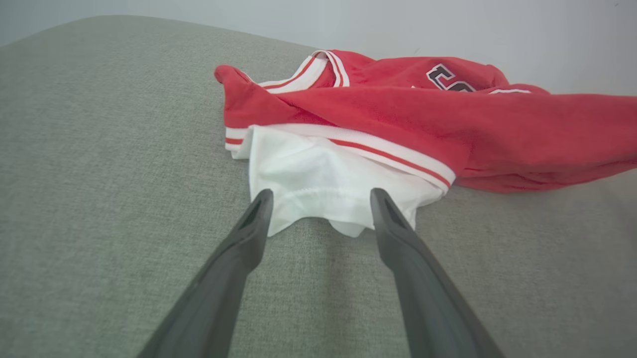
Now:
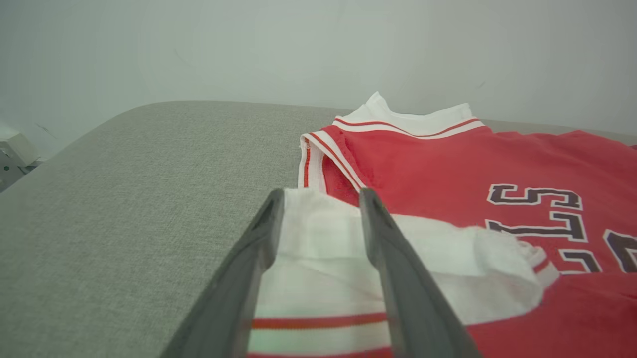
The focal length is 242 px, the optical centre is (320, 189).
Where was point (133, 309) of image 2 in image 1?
[120, 117]
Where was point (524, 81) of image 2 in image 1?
[449, 47]
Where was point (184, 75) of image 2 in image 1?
out of view
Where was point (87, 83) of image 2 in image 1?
out of view
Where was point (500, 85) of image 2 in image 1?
[431, 48]
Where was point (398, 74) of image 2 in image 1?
[348, 26]
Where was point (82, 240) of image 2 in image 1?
[69, 83]
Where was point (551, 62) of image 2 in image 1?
[471, 33]
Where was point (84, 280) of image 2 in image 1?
[75, 102]
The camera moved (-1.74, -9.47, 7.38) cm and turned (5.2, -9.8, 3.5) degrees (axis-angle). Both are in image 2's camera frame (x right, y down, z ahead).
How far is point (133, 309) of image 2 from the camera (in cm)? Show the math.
In image 1: (120, 117)
Lens distortion: too large to triangulate
Depth ≈ 12.7 cm
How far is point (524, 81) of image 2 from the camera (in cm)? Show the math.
In image 1: (449, 47)
Lens distortion: too large to triangulate
Depth ≈ 44.6 cm
